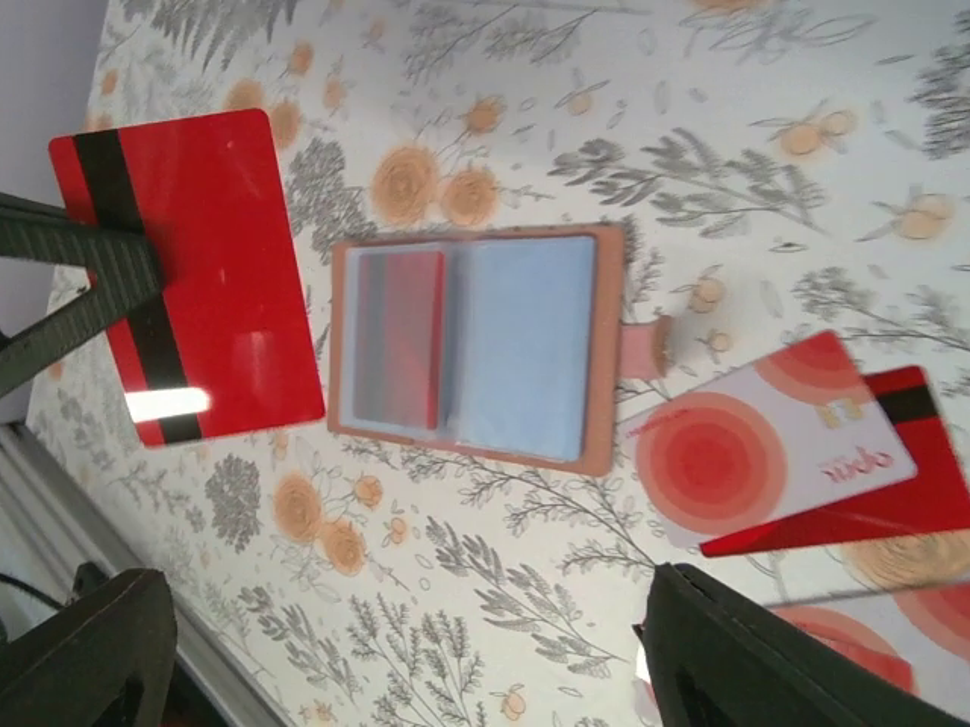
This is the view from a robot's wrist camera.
Would nudging the red card at pixel [175, 180] a little to the left in the camera's view make the gap between the red card at pixel [175, 180] and the gripper larger or smaller?
[A] larger
[B] smaller
=> A
Would the NumPy slice img[:, :img.shape[1] // 2] include the red card at pixel [175, 180]?
[A] yes
[B] no
=> A
